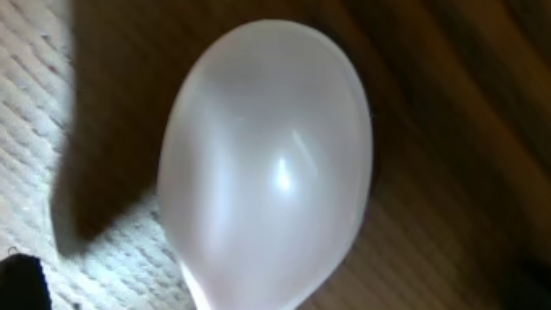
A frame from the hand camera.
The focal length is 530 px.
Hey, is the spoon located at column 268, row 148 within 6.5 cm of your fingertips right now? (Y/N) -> Y
